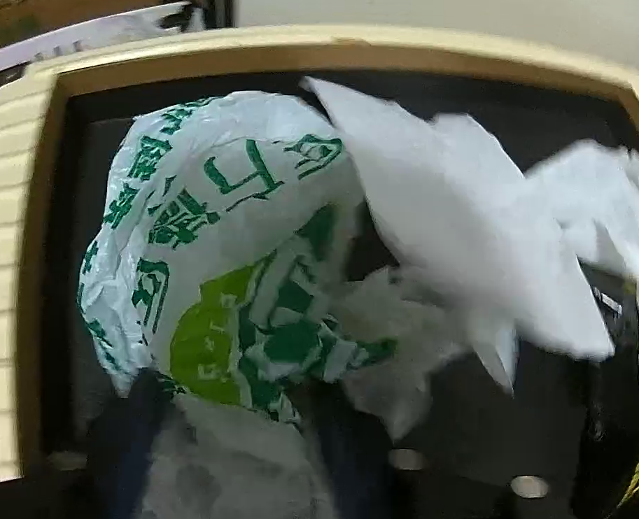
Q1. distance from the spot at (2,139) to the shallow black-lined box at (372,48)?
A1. About 7.0 in

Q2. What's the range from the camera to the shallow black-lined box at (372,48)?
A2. About 6.4 in

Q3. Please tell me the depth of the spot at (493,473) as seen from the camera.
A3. About 5.2 in

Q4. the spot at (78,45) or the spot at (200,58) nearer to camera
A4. The spot at (200,58)

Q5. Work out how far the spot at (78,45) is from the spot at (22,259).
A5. About 12.1 in

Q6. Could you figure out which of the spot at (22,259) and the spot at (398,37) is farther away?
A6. The spot at (398,37)

